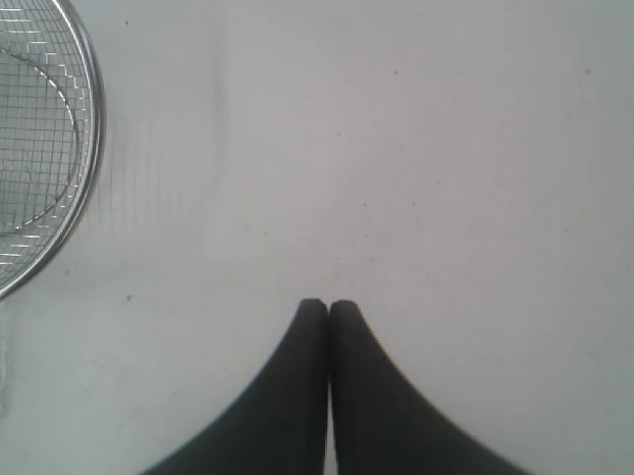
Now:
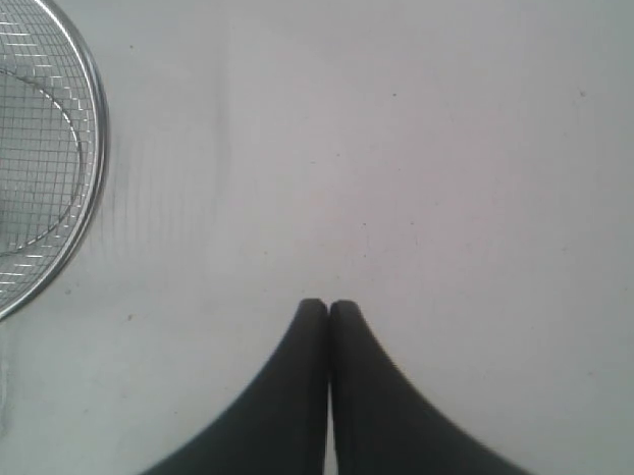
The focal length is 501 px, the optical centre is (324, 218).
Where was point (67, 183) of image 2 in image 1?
[64, 163]
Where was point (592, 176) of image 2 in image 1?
[595, 159]
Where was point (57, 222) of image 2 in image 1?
[54, 202]
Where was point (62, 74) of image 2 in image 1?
[57, 51]
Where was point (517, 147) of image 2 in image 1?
[519, 129]
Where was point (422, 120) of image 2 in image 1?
[423, 101]
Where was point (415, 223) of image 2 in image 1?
[415, 206]
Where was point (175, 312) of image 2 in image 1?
[174, 293]
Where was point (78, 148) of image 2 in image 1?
[74, 127]
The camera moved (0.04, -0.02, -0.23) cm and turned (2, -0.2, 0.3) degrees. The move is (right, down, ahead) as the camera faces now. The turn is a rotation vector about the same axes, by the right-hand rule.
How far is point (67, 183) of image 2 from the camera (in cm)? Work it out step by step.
In image 1: (64, 163)
Lens distortion: small
Without the rotation = (64, 163) rotated by (-2, 0.2, -0.3) degrees = (67, 182)
Disparity in y = 182 - 183 = -1 px, too small to triangulate
Estimated depth: about 30.5 cm
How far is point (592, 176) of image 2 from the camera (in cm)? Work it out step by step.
In image 1: (595, 159)
Lens distortion: small
Without the rotation = (595, 159) rotated by (-2, 0.2, -0.3) degrees = (596, 175)
Disparity in x = 596 - 592 = 4 px, too small to triangulate
Estimated depth: about 28.3 cm
